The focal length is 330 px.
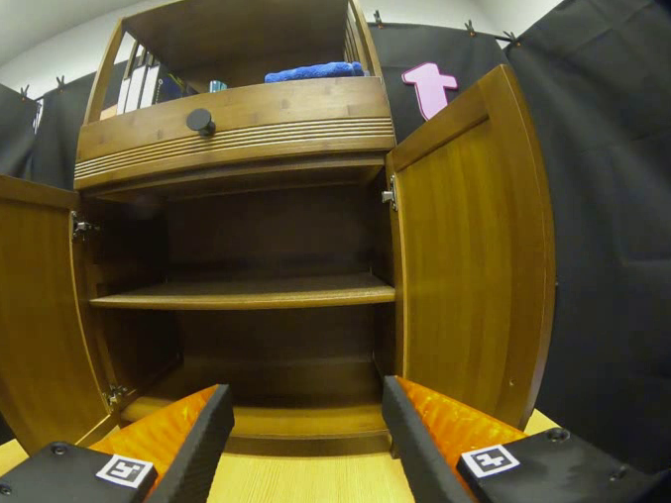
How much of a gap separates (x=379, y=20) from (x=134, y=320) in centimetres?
51.9

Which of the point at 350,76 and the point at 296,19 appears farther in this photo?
the point at 296,19

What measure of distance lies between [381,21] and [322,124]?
375 millimetres

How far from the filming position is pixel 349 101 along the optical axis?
15.1cm

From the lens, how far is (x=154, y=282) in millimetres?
230

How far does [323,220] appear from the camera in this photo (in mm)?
288

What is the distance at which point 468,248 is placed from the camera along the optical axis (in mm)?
91

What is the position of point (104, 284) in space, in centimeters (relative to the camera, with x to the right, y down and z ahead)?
(-14.5, 2.4, 16.1)

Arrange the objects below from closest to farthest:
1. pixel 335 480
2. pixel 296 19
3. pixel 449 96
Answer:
pixel 335 480 → pixel 296 19 → pixel 449 96

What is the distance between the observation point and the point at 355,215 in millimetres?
293

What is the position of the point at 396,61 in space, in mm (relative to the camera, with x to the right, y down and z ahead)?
(87, -274, 335)

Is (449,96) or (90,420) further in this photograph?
(449,96)

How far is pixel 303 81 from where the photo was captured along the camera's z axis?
0.149 metres

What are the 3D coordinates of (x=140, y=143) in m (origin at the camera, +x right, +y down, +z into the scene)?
(-0.103, -0.067, 0.137)

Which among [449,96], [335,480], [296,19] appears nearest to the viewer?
[335,480]

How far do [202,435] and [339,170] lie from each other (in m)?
0.152

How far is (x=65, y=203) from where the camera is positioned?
0.124 meters

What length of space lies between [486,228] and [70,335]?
7.62 inches

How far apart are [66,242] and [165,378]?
0.516 feet

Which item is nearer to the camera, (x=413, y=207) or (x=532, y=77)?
(x=413, y=207)

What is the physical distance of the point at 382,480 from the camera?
142 mm

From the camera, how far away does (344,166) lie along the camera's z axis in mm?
155

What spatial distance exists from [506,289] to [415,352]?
0.082m
